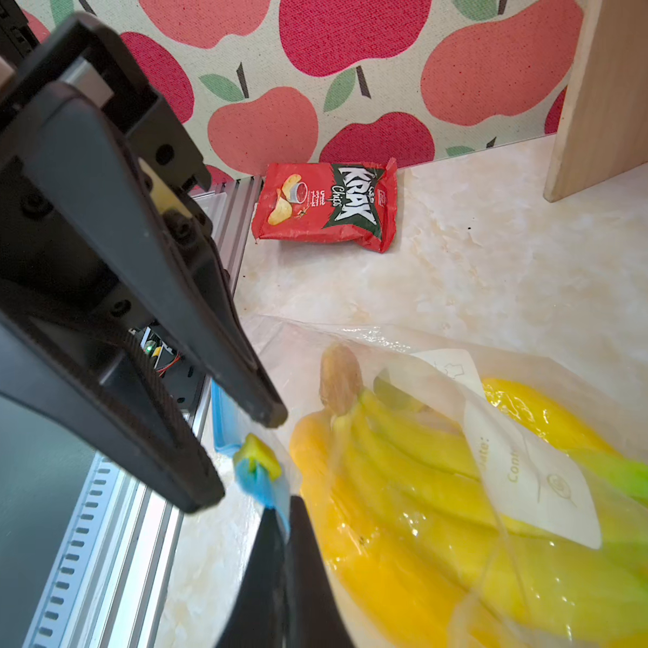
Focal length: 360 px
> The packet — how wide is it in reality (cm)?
18.9 centimetres
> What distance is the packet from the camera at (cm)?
49.0 centimetres
